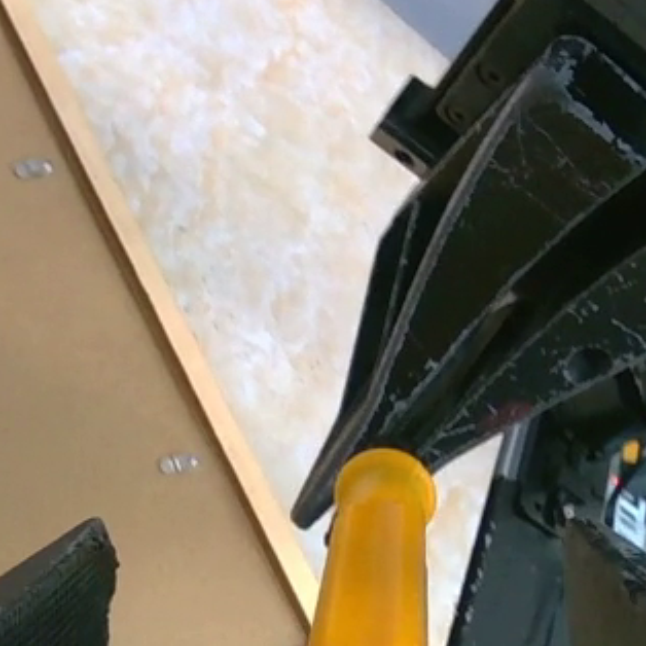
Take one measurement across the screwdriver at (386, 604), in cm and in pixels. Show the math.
Real span ≈ 1.5 cm
Edges: (318, 602), (425, 606)
Apparent span = sqrt((425 - 318)^2 + (606 - 602)^2) = 107 px
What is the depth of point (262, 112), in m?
0.58
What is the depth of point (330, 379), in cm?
53.2
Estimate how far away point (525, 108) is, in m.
0.13
